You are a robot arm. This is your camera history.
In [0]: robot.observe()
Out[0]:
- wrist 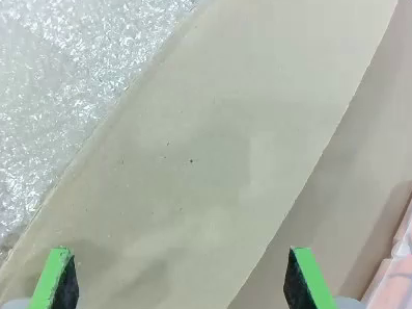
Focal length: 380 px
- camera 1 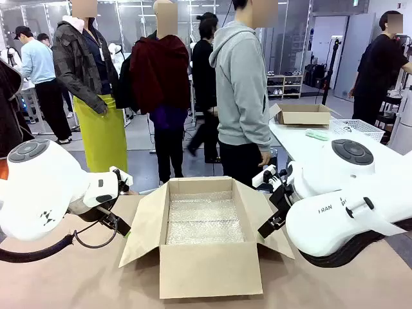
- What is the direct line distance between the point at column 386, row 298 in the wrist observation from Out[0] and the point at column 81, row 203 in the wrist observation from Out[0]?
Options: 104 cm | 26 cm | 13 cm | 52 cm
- 26 cm
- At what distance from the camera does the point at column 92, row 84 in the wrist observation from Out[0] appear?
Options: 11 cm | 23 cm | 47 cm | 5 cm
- 23 cm
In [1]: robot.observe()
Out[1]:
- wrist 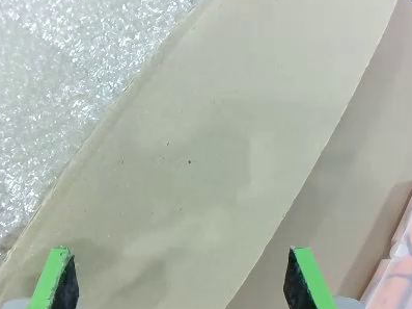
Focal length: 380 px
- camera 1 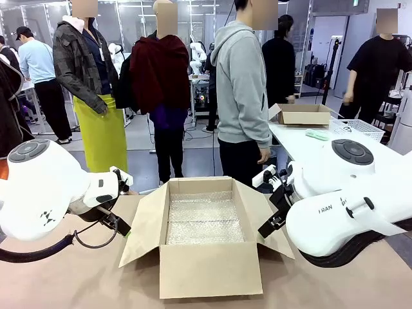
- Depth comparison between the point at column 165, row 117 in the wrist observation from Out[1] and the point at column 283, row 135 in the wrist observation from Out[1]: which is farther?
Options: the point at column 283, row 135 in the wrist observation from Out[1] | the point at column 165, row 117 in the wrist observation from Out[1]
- the point at column 283, row 135 in the wrist observation from Out[1]
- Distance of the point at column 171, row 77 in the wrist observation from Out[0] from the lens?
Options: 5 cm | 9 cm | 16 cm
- 16 cm
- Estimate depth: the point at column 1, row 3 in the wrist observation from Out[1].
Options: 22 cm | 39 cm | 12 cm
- 22 cm
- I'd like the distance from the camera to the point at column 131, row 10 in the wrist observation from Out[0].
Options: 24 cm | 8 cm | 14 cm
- 24 cm
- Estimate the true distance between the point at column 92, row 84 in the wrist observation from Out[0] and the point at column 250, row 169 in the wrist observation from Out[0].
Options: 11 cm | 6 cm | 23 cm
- 11 cm
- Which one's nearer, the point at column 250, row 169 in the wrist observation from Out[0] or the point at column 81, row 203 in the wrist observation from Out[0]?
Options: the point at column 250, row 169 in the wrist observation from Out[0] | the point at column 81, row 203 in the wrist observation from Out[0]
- the point at column 81, row 203 in the wrist observation from Out[0]
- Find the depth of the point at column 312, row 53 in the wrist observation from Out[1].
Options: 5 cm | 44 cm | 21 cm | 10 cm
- 21 cm
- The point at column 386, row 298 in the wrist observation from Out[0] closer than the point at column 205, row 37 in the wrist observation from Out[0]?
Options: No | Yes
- No
